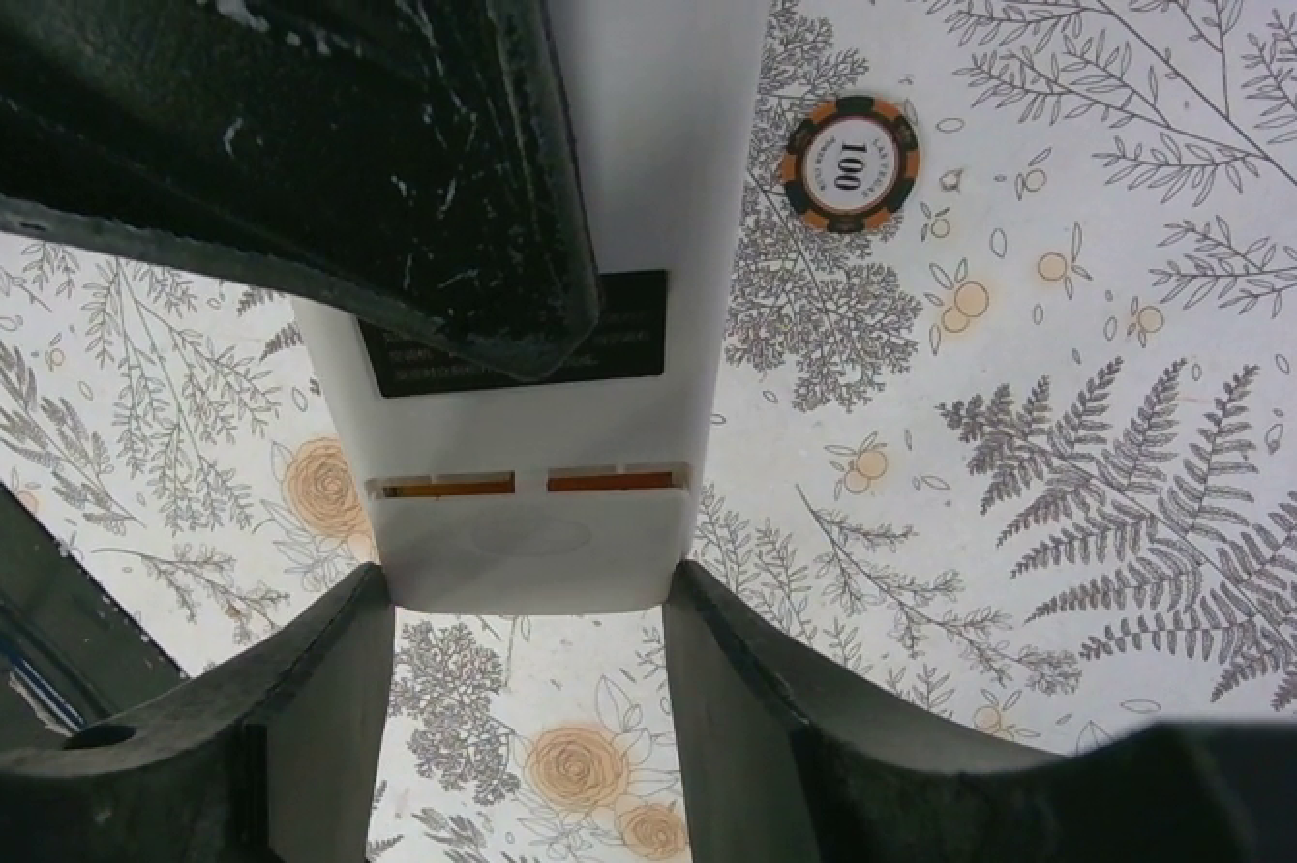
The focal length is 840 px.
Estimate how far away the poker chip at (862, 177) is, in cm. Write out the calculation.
Actual span ≈ 3.9 cm
Edge pixels: (805, 119), (895, 210)
Apparent span = √((895 − 805)² + (210 − 119)²) = 128 px
Distance = focal length × actual span ÷ apparent span = 840 × 3.9 ÷ 128 = 25.6 cm
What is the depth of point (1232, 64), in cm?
23.1
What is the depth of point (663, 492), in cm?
12.5
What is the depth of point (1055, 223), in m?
0.250
